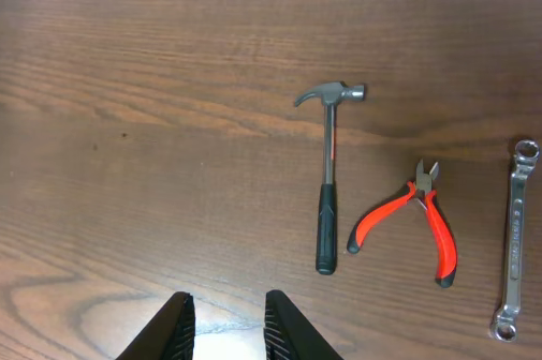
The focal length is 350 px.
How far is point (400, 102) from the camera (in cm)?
33.2
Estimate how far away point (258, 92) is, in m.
0.37
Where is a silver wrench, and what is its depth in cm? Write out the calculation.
Location: (503, 330)
Endpoints: (502, 340), (528, 141)
Span in pixels = sqrt((528 - 502)^2 + (340 - 141)^2) = 201 px
Actual span ≈ 16.7 cm
Depth = focal length * actual span / span in pixels = 350 * 16.7 / 201 = 29.1 cm
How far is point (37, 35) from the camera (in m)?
0.46
